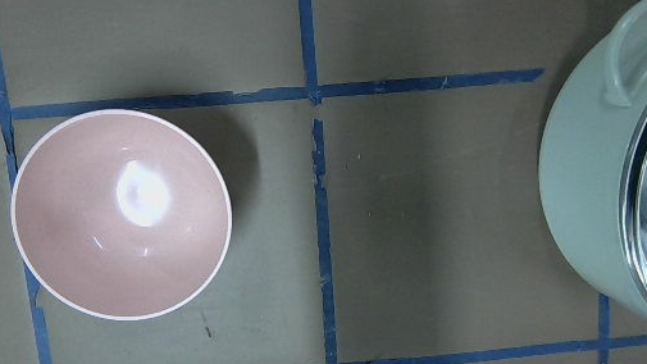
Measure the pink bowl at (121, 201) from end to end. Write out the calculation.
Physical span ≈ 14.7 cm
Edges: (10, 215), (231, 215)
Span in pixels = 231 − 10 = 221 px
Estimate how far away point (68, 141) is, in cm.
41.0
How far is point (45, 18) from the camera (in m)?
0.442
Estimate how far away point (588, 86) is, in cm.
41.2
